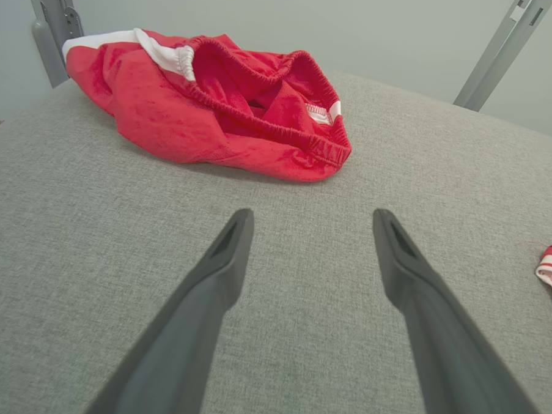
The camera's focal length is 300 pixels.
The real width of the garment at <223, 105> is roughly 3.7 inches.
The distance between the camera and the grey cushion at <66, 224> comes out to 7.2 inches.
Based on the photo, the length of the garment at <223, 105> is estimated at 9.0 inches.
